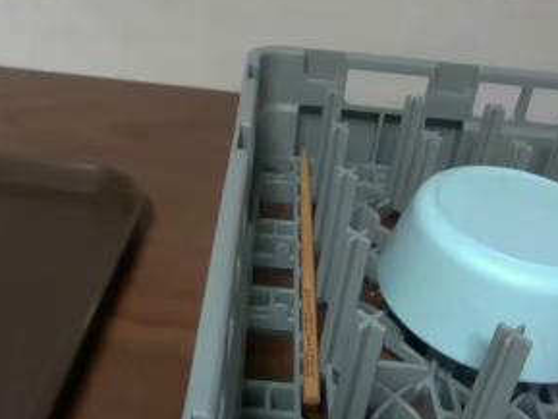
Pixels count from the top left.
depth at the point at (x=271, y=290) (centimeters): 35.0
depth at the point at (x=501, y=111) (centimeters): 44.8
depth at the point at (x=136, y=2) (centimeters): 57.2
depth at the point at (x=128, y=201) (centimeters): 43.0
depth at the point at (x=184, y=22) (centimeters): 57.9
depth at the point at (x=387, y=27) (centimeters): 57.1
